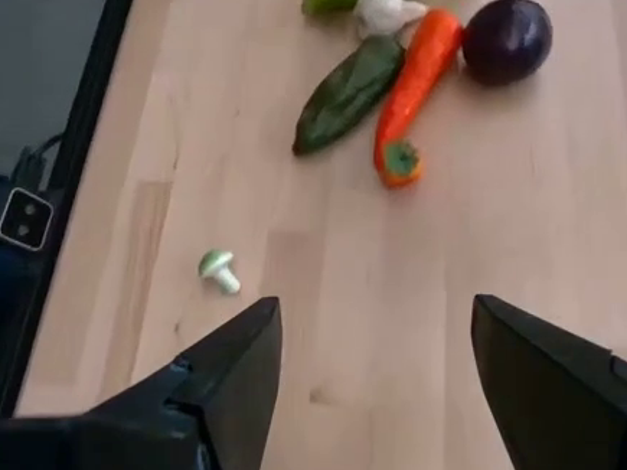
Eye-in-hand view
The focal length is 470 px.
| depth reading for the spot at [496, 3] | 36.7 cm |
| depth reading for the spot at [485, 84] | 40.1 cm |
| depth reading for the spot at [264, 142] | 41.9 cm |
